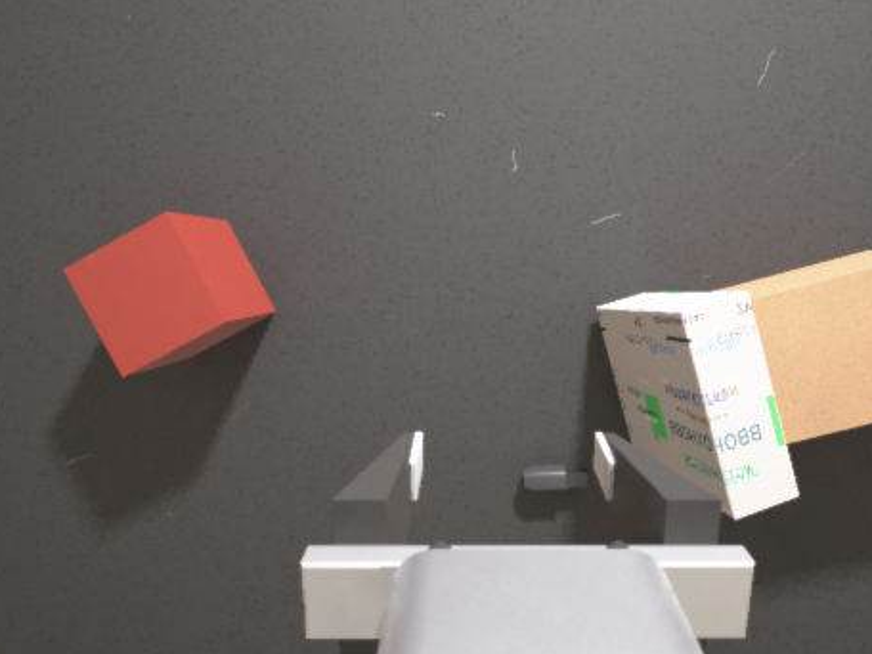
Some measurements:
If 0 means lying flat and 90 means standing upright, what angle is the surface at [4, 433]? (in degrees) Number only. 0
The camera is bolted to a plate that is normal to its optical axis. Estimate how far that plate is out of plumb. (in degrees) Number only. 80
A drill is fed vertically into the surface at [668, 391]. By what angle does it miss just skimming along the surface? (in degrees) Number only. 13
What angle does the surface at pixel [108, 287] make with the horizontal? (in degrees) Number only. 0
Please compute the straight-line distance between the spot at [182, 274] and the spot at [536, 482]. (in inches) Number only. 8
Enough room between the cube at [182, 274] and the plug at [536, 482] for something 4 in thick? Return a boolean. True
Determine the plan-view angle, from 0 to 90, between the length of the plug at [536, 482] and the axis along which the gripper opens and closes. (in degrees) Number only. 3
